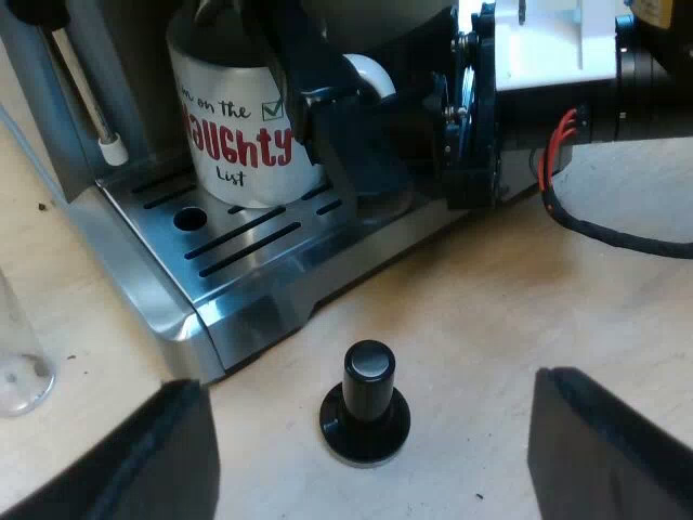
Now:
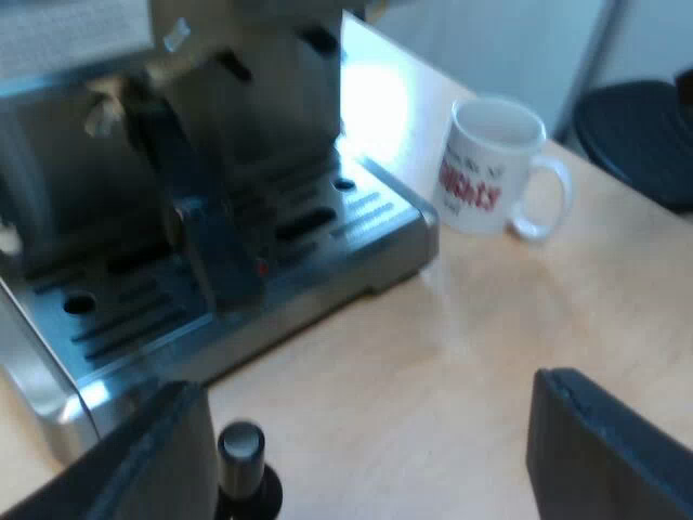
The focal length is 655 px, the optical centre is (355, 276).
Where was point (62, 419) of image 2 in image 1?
[179, 336]
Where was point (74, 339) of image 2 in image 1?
[188, 255]
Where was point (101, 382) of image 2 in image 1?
[218, 300]
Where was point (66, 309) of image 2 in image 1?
[177, 224]
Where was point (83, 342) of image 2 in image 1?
[198, 258]
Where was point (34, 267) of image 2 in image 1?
[141, 180]
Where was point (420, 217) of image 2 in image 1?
hidden
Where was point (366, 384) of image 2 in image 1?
[492, 303]
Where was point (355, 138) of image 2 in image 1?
hidden
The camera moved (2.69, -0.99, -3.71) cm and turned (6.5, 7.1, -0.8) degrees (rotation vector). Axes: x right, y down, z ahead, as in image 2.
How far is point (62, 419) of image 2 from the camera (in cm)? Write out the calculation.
Same point in image 1: (179, 336)
Lens distortion: small
With the camera's turn undone = (179, 336) rotated by (-6.5, -7.1, 0.8) degrees = (83, 413)
Shift in x = 83 - 62 = 21 px
Pixels from centre = 83 - 355 = -272 px
Depth = (focal length * move right - pixels from centre * move ahead) / shift = (655 * 2.69 - (-272) * (-3.71)) / 21 = (1761.95 - 1009.12) / 21 = 752.83 / 21 = 35.8 cm
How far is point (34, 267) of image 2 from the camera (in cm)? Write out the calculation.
Same point in image 1: (141, 180)
Lens distortion: small
With the camera's turn undone = (141, 180) rotated by (-6.5, -7.1, 0.8) degrees = (51, 249)
Shift in y = 249 - 267 = -18 px
Pixels from centre = 249 - 276 = -27 px
Depth = (focal length * move down - pixels from centre * move ahead) / shift = (655 * (-0.99) - (-27) * (-3.71)) / (-18) = (-648.45 - 100.17) / (-18) = -748.62 / (-18) = 41.6 cm
